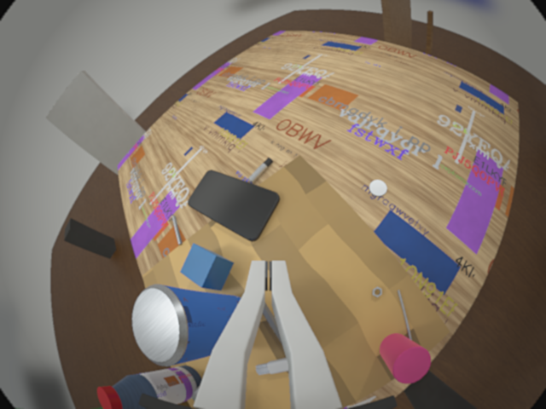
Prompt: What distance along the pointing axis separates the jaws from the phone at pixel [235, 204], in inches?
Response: 6 inches

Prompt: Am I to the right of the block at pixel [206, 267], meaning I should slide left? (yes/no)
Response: yes

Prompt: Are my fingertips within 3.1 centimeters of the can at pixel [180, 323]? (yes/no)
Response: no

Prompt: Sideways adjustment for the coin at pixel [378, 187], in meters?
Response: right 0.13 meters

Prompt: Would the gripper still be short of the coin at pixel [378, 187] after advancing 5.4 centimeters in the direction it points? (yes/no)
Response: yes

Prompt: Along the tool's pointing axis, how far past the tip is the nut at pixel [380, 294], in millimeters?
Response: 20 millimeters

